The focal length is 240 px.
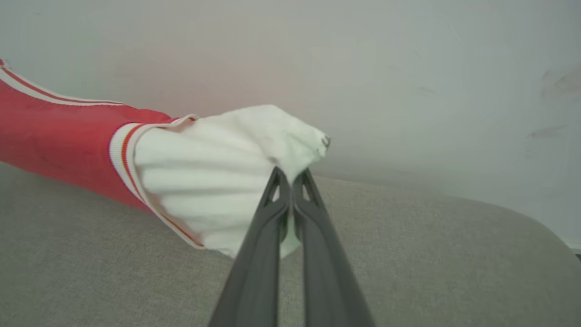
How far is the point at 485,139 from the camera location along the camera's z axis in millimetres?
395

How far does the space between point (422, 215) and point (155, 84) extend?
0.466 metres

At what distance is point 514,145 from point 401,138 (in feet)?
0.623

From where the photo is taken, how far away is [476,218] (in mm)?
306

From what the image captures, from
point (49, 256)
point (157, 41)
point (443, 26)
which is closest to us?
point (49, 256)

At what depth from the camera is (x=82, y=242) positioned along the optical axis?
0.819ft

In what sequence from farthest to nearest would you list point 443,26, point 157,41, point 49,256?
point 157,41
point 443,26
point 49,256

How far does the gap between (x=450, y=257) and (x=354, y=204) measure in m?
0.123

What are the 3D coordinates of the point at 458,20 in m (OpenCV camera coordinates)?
(0.211, -0.180, 0.286)

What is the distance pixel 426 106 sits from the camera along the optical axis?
0.369m

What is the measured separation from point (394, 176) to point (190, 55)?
0.430m

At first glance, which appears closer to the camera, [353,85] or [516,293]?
[516,293]

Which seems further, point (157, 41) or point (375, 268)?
point (157, 41)

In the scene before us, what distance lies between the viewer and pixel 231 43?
340mm

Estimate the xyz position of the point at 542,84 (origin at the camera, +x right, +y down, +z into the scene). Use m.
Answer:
(0.361, -0.112, 0.321)

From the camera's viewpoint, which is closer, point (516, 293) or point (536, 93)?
point (516, 293)

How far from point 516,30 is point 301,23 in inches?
10.75

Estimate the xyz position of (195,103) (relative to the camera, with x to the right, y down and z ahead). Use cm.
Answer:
(-16.9, -10.8, 41.9)

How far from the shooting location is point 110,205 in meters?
0.290

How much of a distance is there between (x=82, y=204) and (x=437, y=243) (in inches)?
17.37

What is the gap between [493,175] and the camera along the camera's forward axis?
446mm

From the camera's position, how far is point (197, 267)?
0.786 ft

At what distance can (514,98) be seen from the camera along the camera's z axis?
0.342m
